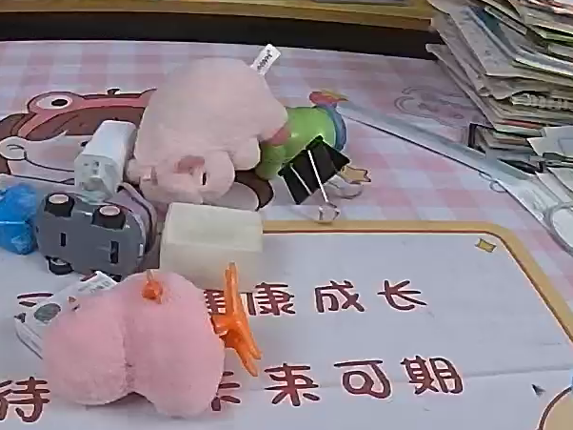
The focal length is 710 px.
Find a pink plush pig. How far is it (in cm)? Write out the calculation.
Location: (207, 118)
Edge pixels: (154, 91), (239, 169)
Size in pixels = √((239 - 154)² + (169 - 91)²) = 115 px
Actual size ≈ 7.4 cm
Depth = focal length × actual size / size in pixels = 710 × 7.4 / 115 = 45.7 cm
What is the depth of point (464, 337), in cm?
38.8
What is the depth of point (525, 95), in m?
0.600
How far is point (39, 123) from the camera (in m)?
0.536
